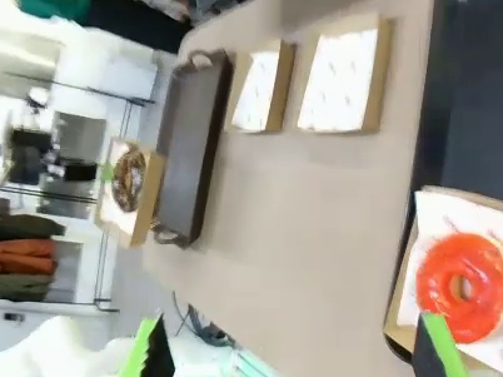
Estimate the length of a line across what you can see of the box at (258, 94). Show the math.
Actual span ≈ 14.6 cm
Endpoints: (253, 132), (267, 44)
Span in pixels = √((267 - 253)² + (132 - 44)²) = 89 px
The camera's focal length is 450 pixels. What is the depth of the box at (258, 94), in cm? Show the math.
Distance = focal length × actual span / span in pixels = 450 × 14.6 / 89 = 73.8 cm
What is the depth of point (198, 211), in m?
0.82
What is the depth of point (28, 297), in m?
3.51
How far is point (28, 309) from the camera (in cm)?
361.0
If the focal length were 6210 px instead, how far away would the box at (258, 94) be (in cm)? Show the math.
Distance = focal length × actual span / span in pixels = 6210 × 14.6 / 89 = 1018.7 cm
